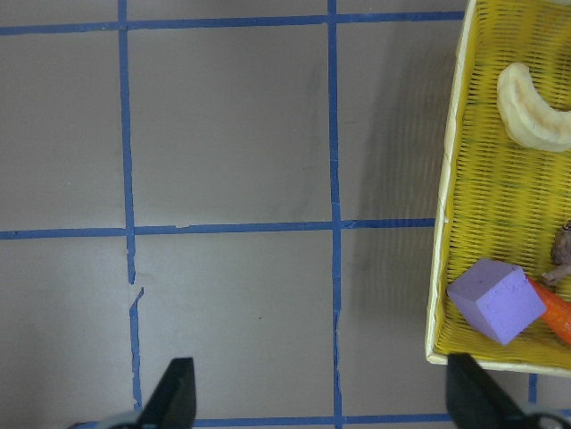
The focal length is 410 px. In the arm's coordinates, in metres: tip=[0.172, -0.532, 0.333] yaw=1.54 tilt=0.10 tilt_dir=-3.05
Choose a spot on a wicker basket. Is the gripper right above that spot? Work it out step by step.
Wicker basket: at (504, 196)
Spot straight below the gripper: (302, 264)
Gap right in the image ≈ 0.238 m
Gap up in the image ≈ 0.077 m
Image right, in the arm's axes = (cos(yaw), sin(yaw)) = (cos(1.54), sin(1.54)) = (0.031, 1.000)
Image up, in the arm's axes = (-sin(yaw), cos(yaw)) = (-1.000, 0.031)
Move = gap right · image right + gap up · image up = 0.238 · (0.031, 1.000) + 0.077 · (-1.000, 0.031) = (-0.070, 0.240) m
Target = tip + move = (0.172, -0.532) + (-0.070, 0.240) = (0.102, -0.292) m
Length of the move = √((-0.070)² + 0.240²) = 0.250 m
Lined up (within 0.02 m)? 0.250 ≥ 0.02, so no
